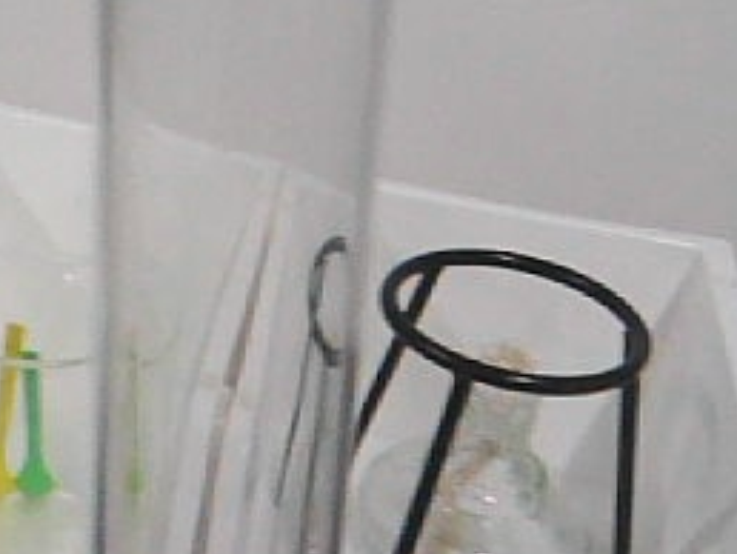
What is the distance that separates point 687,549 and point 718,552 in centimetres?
2.4

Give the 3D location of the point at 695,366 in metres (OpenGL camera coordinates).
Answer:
(0.109, -0.031, -0.488)

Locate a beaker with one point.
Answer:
(9, 435)

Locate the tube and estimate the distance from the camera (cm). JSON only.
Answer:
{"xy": [232, 464], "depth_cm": 10.2}

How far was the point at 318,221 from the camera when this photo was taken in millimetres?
103

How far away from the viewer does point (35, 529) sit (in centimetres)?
47.6

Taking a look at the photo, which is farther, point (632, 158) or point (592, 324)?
point (632, 158)

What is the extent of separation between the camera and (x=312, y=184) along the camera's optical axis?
0.102 meters

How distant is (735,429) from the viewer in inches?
17.11

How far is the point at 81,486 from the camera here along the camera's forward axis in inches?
18.92

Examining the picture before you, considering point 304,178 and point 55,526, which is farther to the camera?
point 55,526

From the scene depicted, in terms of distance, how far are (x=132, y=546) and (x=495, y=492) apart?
0.356 metres

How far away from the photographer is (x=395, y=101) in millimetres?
595

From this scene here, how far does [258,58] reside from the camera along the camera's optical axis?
0.098m

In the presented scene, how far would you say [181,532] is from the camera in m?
0.100

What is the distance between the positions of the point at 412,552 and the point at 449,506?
24mm

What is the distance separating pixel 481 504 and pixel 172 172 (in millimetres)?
358

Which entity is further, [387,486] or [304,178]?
[387,486]

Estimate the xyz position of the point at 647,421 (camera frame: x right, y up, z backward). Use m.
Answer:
(0.096, -0.051, -0.504)
